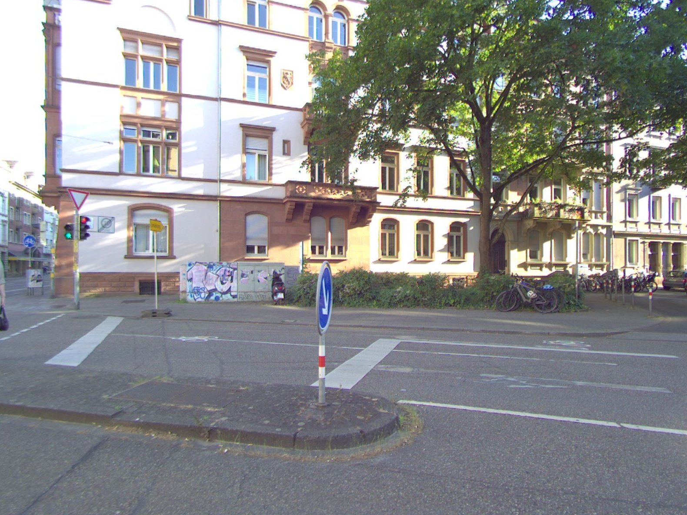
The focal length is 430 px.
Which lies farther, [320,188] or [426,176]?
[426,176]

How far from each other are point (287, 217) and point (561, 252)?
20.3 m

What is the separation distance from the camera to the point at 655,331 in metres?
10.6

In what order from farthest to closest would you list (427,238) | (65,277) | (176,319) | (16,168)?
(16,168) > (427,238) > (65,277) > (176,319)

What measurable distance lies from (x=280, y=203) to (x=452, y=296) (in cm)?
1135

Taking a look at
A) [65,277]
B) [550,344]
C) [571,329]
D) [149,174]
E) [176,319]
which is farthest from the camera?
[149,174]

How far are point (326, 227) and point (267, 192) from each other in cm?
377

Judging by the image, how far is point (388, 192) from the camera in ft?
83.8

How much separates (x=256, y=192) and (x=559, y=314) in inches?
604

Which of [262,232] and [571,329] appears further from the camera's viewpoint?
[262,232]

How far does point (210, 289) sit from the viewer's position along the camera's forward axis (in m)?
17.4

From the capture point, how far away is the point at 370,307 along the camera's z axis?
14805 mm

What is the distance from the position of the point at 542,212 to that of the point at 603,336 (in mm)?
22038

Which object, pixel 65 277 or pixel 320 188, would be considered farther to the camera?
pixel 320 188

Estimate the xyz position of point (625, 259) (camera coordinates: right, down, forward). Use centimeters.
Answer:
(2162, 14, 3356)

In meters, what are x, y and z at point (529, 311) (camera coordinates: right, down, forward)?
(5.87, 1.63, 13.70)

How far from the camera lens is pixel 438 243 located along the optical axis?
26884 mm

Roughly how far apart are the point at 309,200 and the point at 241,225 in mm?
3810

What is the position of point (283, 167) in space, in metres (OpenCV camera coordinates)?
(-3.26, -4.64, 23.02)

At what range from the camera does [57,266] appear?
1899 centimetres

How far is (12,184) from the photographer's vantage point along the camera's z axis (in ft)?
207

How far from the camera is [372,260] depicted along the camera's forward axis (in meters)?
25.1

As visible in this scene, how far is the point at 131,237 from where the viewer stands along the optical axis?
20.5m
